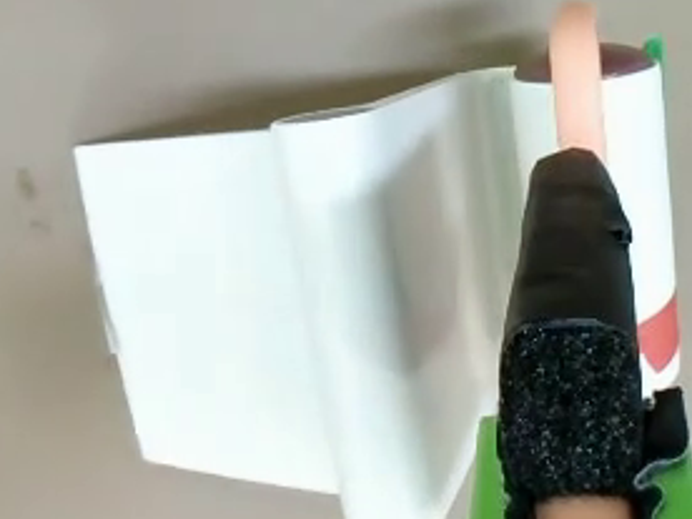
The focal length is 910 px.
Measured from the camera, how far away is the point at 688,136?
32.1 centimetres

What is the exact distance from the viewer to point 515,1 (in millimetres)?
293

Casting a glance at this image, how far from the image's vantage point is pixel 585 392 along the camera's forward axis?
0.116 metres

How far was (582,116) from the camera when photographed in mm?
188

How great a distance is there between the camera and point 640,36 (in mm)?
308

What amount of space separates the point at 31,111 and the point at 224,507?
14.4 cm

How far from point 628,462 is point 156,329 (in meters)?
0.178

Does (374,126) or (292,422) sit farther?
(292,422)

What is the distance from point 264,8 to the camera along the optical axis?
0.899 ft

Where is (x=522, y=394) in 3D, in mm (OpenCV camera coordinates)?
(23, 18, 118)

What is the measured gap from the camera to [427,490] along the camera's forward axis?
22.1cm

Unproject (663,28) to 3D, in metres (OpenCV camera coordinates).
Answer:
(0.114, -0.084, 0.310)

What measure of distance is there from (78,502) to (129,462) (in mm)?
23

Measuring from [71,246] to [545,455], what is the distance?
19.5 cm

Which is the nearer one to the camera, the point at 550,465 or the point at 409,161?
the point at 550,465

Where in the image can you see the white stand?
(284,294)

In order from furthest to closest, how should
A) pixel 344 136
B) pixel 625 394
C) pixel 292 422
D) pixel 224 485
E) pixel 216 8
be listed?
pixel 224 485 > pixel 216 8 > pixel 292 422 > pixel 344 136 > pixel 625 394

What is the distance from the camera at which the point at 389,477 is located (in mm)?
217
